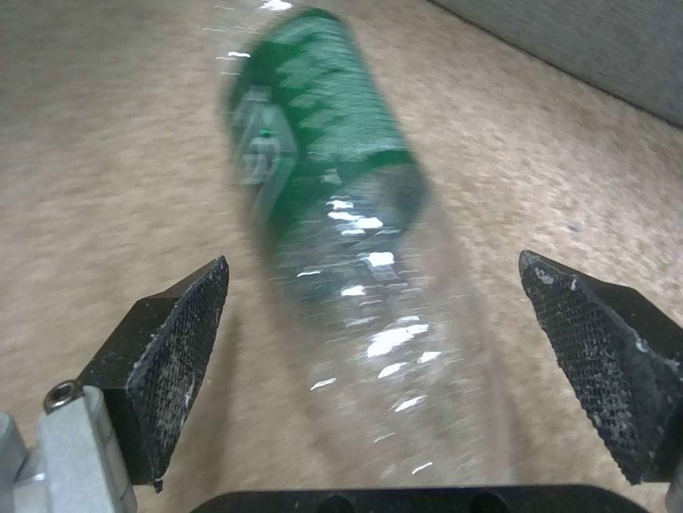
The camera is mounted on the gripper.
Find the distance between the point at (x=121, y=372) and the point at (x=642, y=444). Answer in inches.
4.3 inches.
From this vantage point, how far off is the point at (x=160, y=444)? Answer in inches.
3.1 inches.
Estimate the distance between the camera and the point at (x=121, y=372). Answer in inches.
2.7 inches.
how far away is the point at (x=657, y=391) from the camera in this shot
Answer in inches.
2.8 inches.
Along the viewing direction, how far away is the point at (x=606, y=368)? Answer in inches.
3.2 inches.
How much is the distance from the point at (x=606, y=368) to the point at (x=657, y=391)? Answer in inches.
0.5 inches.
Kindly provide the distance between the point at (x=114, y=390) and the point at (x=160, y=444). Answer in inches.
0.7 inches.
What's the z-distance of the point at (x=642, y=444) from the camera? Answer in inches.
2.9 inches.
